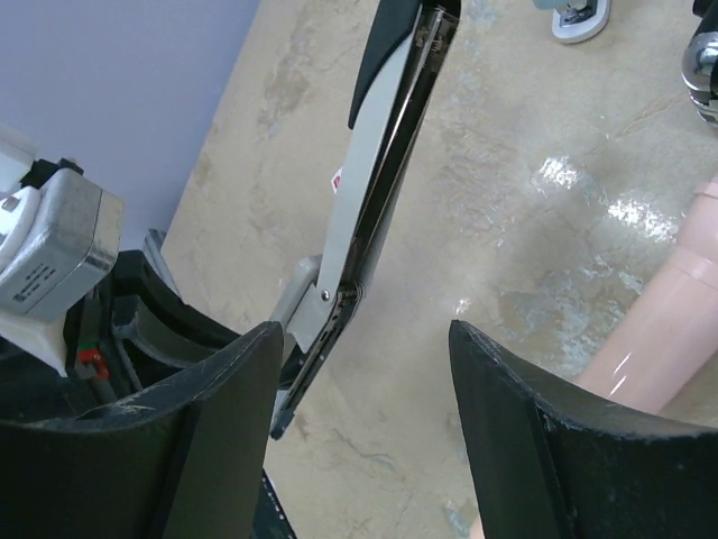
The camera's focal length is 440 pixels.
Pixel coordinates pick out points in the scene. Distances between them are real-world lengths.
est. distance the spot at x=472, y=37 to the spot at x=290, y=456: 36cm
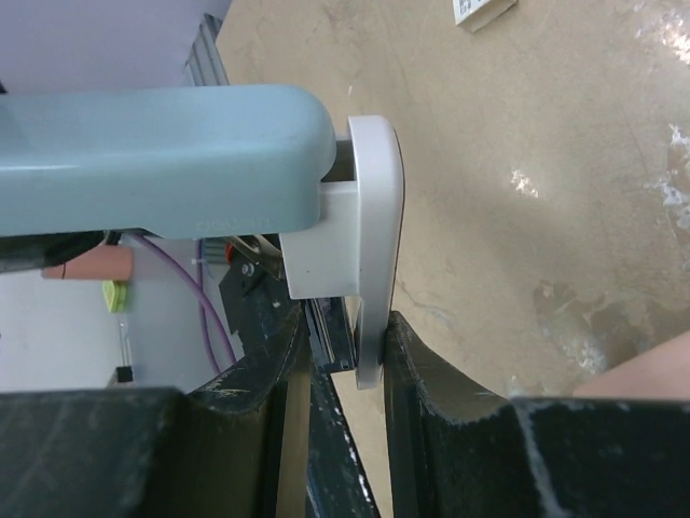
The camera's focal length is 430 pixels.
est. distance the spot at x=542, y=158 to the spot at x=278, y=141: 18cm
